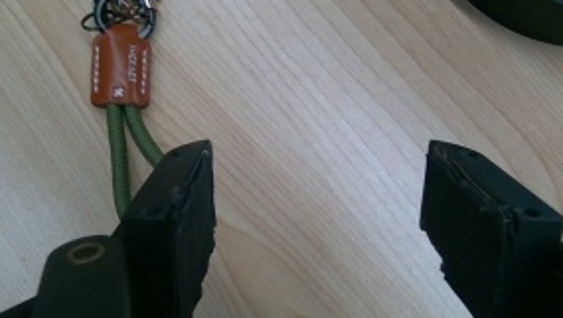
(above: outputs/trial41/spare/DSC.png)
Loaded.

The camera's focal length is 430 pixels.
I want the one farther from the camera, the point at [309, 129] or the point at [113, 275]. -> The point at [309, 129].
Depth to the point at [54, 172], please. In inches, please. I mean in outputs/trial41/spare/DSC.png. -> 7.7 inches.
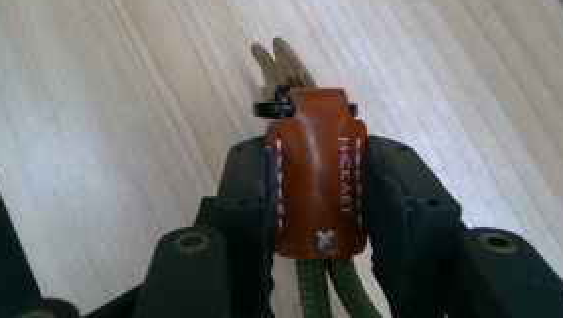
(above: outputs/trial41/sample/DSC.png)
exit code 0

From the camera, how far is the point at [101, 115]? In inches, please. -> 7.5 inches.
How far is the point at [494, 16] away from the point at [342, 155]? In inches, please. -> 5.4 inches.
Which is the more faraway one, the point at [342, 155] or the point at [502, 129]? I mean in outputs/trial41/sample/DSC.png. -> The point at [502, 129].
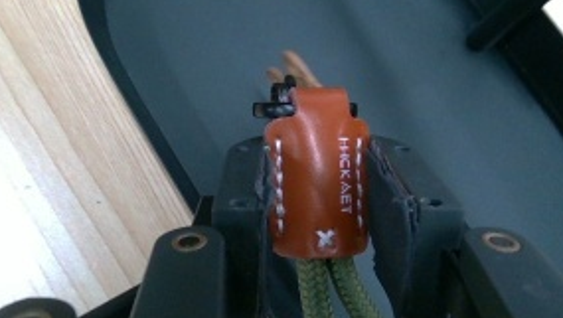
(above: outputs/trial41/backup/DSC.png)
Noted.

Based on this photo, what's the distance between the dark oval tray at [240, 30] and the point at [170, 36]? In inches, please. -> 1.2 inches.
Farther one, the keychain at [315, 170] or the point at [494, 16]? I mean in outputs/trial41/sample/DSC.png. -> The point at [494, 16].
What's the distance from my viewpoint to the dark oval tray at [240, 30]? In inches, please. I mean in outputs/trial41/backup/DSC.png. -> 7.6 inches.
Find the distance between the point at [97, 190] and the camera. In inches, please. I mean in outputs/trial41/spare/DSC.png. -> 7.6 inches.
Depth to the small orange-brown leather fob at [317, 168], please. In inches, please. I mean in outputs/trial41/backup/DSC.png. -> 3.7 inches.
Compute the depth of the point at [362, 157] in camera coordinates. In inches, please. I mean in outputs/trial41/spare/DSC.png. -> 7.7 inches.
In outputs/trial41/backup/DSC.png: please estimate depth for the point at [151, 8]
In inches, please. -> 7.6 inches.
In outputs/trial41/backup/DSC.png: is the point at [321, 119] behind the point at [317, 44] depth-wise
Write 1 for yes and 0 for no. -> 0
